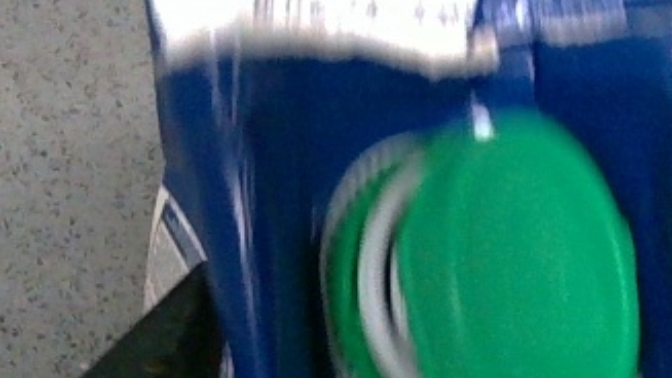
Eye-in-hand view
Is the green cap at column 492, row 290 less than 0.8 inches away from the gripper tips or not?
no

